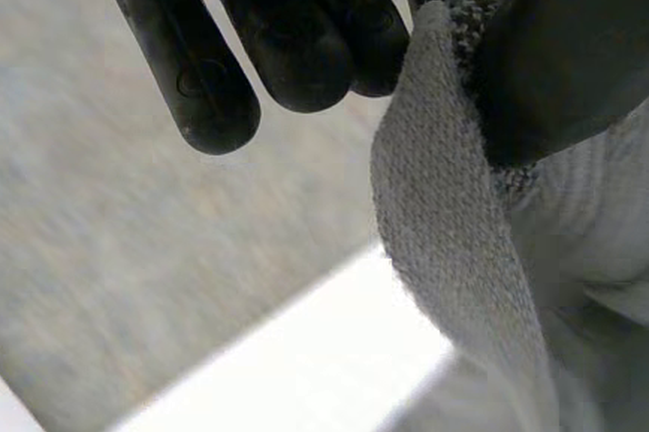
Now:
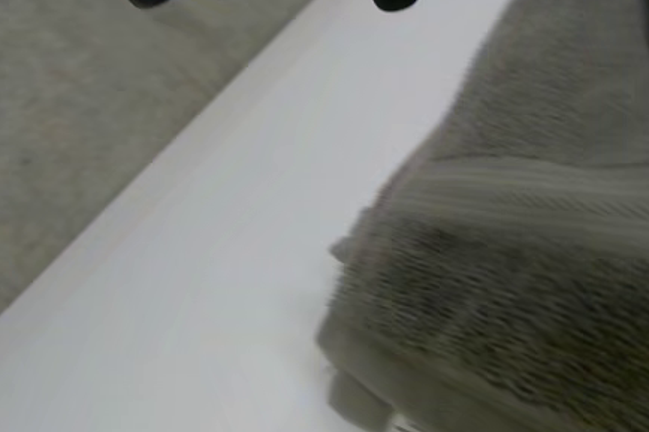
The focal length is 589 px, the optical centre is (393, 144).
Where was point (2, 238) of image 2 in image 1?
[269, 257]
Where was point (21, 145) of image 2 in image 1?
[309, 174]
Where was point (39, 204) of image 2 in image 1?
[308, 233]
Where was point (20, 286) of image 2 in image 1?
[271, 308]
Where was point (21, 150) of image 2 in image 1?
[308, 178]
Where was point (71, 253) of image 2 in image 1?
[326, 289]
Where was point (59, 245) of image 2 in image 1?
[313, 278]
